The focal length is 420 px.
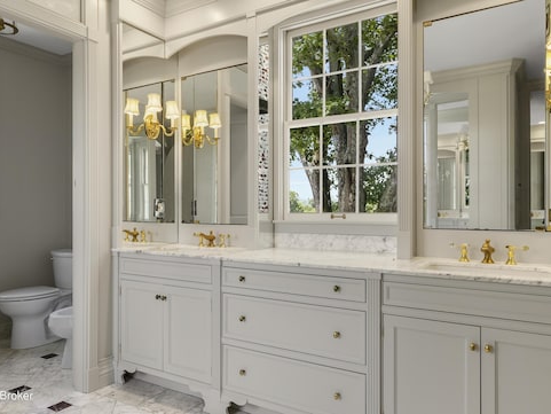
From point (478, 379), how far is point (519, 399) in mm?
162

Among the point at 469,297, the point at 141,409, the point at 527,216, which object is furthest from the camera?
the point at 141,409

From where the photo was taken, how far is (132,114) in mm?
3293

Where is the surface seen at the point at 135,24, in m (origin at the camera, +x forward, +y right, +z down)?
(3.17, -1.03, -1.34)

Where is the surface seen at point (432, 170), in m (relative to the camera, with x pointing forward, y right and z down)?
(2.36, 0.88, -0.21)

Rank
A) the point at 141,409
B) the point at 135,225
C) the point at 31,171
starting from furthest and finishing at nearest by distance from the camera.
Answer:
the point at 31,171
the point at 135,225
the point at 141,409

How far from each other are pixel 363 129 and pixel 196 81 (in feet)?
4.70

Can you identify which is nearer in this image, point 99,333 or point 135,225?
point 99,333

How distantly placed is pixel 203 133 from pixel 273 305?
1.59m

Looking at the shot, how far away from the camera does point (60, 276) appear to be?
406cm

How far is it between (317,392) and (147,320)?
4.15 feet

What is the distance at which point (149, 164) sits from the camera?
3.42m

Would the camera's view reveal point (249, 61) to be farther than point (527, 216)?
Yes

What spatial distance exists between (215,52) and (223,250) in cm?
151

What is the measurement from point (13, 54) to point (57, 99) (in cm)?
54

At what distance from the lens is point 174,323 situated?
8.77ft

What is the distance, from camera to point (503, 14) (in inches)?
86.4

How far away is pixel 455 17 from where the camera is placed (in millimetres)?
2330

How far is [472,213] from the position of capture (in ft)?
7.44

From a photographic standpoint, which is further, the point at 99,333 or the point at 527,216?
the point at 99,333

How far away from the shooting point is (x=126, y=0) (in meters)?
3.08

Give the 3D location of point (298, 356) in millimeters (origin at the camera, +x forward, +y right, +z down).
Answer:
(2192, 120, 769)

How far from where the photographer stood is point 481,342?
5.71ft
